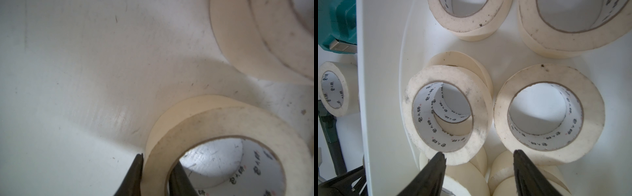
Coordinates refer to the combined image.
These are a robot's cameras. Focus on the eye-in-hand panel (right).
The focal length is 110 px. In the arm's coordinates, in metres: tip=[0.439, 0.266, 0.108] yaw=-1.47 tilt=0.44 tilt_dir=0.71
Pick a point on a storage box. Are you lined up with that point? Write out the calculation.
Storage box: pixel (382, 101)
Where the gripper would land: (482, 143)
Error right in the image: about -0.141 m
Error up in the image: about 0.036 m
Image right, in the arm's axes = (cos(yaw), sin(yaw)) = (cos(-1.47), sin(-1.47)) = (0.101, -0.995)
Image up, in the arm's axes = (-sin(yaw), cos(yaw)) = (0.995, 0.101)
Move = error right * image right + error up * image up = -0.141 * (0.101, -0.995) + 0.036 * (0.995, 0.101) = (0.022, 0.144) m
Goal = tip + move = (0.439, 0.266) + (0.022, 0.144) = (0.461, 0.410) m
Length of the move = sqrt(0.022^2 + 0.144^2) = 0.146 m
Lined up (within 0.02 m)? 0.146 >= 0.02, so no
